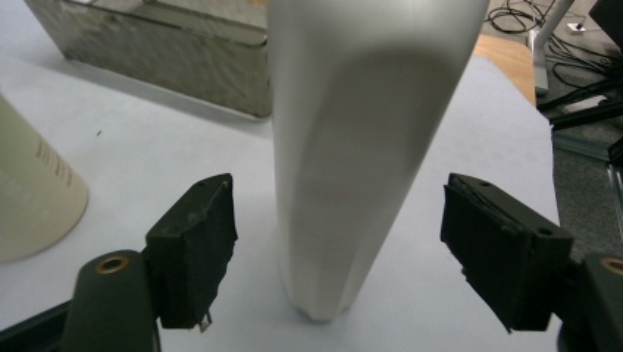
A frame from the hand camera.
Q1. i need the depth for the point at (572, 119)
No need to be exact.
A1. Looks like 112 centimetres.

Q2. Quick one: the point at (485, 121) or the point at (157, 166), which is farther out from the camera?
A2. the point at (485, 121)

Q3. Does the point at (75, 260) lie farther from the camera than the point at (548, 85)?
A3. no

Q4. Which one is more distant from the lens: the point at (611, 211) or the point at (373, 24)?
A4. The point at (611, 211) is the more distant one.

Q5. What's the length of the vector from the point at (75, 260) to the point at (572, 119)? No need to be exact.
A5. It comes to 144 centimetres.

